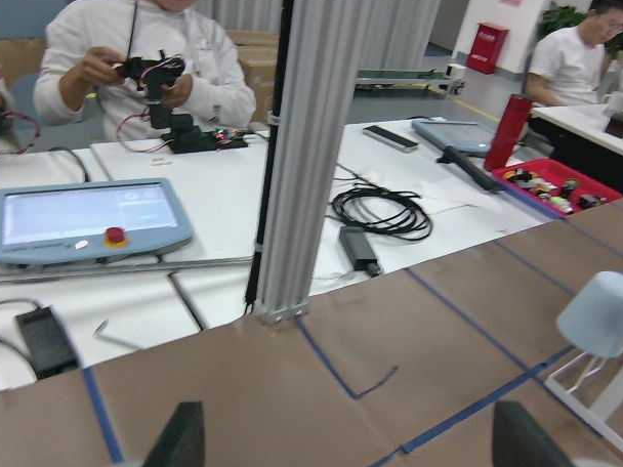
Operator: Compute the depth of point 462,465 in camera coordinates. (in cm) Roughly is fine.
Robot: ~49 cm
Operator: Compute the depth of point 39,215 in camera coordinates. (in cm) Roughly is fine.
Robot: ~78 cm
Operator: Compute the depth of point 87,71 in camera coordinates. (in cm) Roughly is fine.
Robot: ~118 cm
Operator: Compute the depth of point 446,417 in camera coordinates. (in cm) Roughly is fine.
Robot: ~54 cm
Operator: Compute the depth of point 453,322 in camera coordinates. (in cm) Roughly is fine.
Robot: ~68 cm
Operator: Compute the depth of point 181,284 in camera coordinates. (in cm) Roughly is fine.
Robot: ~75 cm
